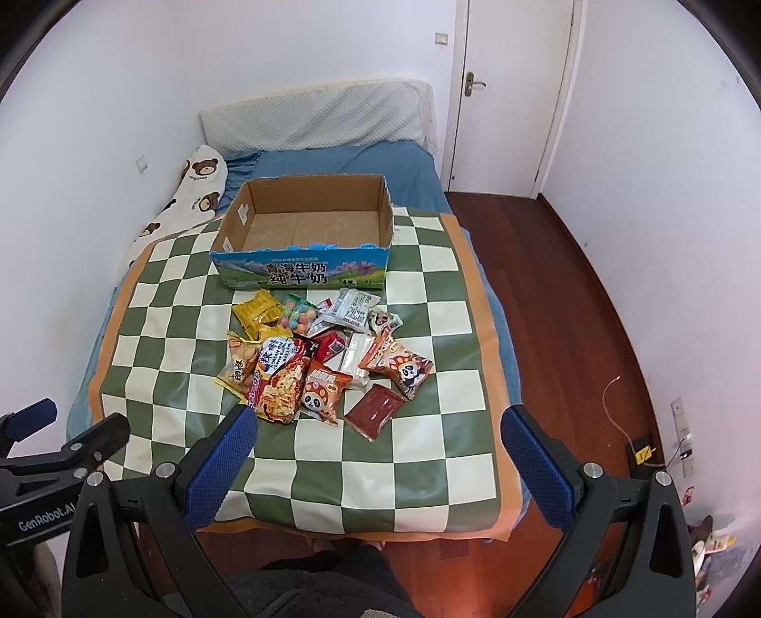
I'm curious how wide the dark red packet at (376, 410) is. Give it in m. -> 0.05 m
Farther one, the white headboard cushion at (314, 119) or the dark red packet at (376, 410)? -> The white headboard cushion
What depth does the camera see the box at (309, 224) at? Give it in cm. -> 59 cm
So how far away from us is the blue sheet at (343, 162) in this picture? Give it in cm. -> 145 cm
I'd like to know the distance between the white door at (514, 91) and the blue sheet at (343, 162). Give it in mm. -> 1258 mm
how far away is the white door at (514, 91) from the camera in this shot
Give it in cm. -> 131 cm
